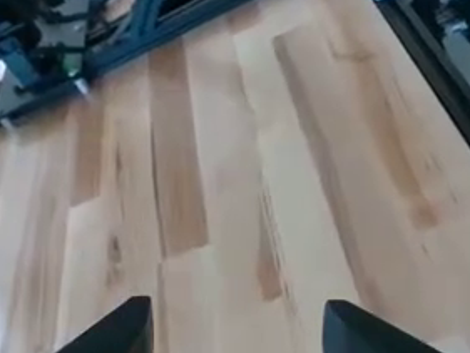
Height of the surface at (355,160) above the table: 0.0 cm.
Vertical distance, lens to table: 27.8 cm.
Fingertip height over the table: 18.7 cm.
